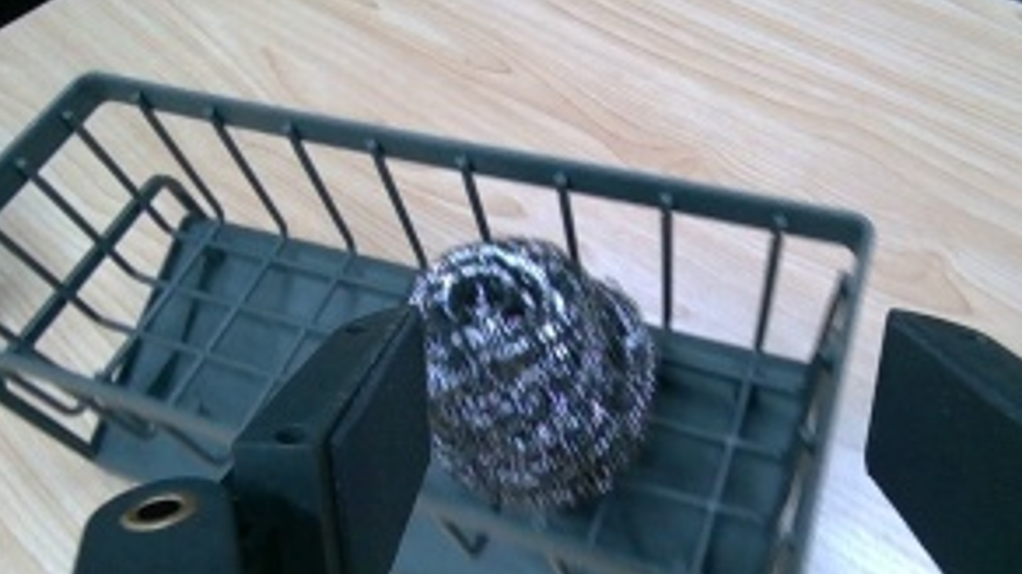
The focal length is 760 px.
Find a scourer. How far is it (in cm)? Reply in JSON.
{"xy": [537, 365], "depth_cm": 16.3}
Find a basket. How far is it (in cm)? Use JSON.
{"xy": [547, 176], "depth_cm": 19.0}
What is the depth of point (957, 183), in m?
0.30
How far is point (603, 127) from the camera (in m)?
0.34
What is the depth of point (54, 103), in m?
0.22
